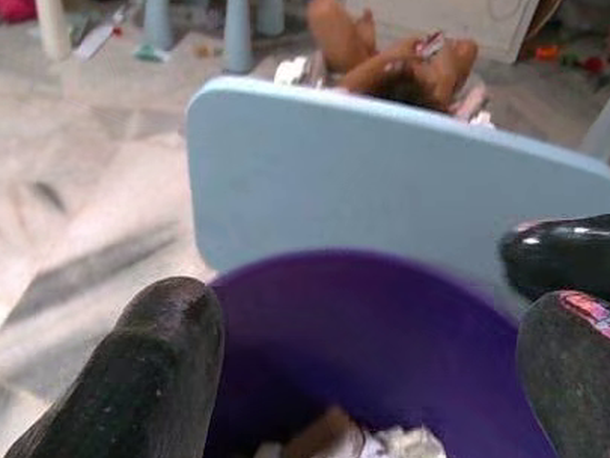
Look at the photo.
### At what distance from the camera does the spot at (207, 235) appear (centimeters)? Return JSON.
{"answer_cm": 56.4}

### please estimate depth for the spot at (208, 133)
Give it in centimeters. Return JSON.
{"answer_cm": 51.1}

### What's the distance between the spot at (208, 133) and the spot at (145, 332) (centimeters)? Return JSON.
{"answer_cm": 44.7}

### How far is the spot at (511, 148) from me, looking through this camera (centimeters)? Return JSON.
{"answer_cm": 46.3}

### The spot at (17, 149): less than 90 centimeters from camera? Return JSON.
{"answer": false}

### Please compare the spot at (472, 309) and the spot at (211, 255) and say which is nearer to the camera. Return JSON.
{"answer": "spot at (472, 309)"}

### Judging from the image, how far is the spot at (207, 235) from the spot at (17, 149) (centimeters)? Return JSON.
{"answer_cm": 97.8}

### How far away does the spot at (145, 332) sit from the point where this was shot (centimeters)? Return JSON.
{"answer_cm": 7.7}

